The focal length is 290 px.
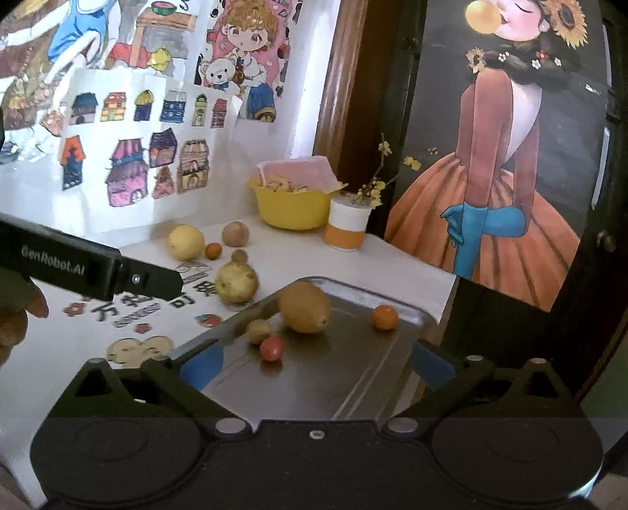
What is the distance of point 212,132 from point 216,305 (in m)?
0.36

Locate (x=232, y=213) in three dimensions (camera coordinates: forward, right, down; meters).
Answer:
(0.638, -0.192, -0.128)

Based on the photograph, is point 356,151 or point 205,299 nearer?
point 205,299

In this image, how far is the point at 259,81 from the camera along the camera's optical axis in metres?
0.54

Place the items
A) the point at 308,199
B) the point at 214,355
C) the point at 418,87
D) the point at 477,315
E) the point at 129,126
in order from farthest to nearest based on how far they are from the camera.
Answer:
1. the point at 477,315
2. the point at 418,87
3. the point at 308,199
4. the point at 129,126
5. the point at 214,355

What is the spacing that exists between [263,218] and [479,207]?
58.1 cm

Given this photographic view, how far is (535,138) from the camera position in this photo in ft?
1.88

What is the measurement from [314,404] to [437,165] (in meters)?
0.75

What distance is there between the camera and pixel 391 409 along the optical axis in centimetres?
22.9

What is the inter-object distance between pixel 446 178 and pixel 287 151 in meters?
0.45

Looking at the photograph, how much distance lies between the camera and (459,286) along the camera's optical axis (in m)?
0.82

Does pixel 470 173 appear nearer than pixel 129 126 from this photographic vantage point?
No

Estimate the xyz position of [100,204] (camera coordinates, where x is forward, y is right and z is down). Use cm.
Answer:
(35.9, -33.9, -10.1)

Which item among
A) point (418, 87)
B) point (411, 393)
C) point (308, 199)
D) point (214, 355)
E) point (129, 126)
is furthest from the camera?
point (418, 87)

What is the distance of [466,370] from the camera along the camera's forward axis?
0.256 feet

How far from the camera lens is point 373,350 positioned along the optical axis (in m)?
0.31

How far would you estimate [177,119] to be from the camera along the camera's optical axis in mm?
418

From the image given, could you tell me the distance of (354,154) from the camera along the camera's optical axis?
2.448 ft

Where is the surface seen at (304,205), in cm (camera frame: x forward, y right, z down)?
(57.2, -2.5, -12.7)

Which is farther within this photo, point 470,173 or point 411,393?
point 470,173

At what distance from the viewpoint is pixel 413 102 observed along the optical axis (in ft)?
2.38

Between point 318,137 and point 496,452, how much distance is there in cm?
73.9

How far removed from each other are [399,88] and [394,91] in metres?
0.02
